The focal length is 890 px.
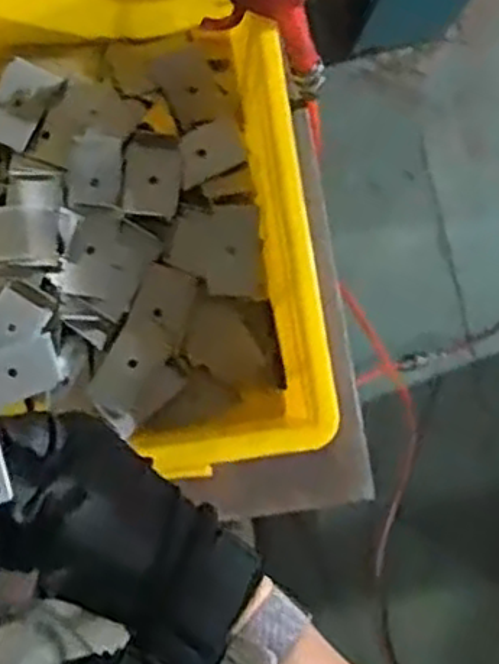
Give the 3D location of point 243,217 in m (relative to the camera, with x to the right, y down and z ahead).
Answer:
(-0.004, -0.083, 0.640)

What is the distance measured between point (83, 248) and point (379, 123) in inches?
36.65

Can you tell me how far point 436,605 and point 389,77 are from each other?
2.690 feet

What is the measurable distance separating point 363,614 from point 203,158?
857mm

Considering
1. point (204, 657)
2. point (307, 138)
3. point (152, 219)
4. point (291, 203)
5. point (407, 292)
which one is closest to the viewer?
point (204, 657)

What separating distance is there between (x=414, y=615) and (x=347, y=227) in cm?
59.1

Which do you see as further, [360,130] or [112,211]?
[360,130]

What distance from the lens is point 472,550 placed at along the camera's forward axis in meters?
1.385

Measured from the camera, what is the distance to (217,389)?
641mm

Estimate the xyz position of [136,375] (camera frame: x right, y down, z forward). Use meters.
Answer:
(-0.079, 0.029, 0.623)

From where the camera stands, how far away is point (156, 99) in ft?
2.081

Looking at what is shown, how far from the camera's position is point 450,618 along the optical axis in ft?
4.521

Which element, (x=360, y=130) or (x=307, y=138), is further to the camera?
(x=360, y=130)

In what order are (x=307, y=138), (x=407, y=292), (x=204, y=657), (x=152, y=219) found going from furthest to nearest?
1. (x=407, y=292)
2. (x=307, y=138)
3. (x=152, y=219)
4. (x=204, y=657)

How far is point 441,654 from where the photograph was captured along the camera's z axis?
137.4 cm

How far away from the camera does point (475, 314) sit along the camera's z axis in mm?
1433

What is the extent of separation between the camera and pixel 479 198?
1448 mm

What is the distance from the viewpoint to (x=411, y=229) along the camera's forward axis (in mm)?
1446

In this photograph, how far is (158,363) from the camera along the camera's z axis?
62.9 centimetres

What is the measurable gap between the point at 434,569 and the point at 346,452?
2.642 ft

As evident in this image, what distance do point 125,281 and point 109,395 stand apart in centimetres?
8.0

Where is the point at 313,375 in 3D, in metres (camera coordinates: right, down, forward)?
(0.037, 0.025, 0.545)

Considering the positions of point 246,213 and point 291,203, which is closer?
point 291,203
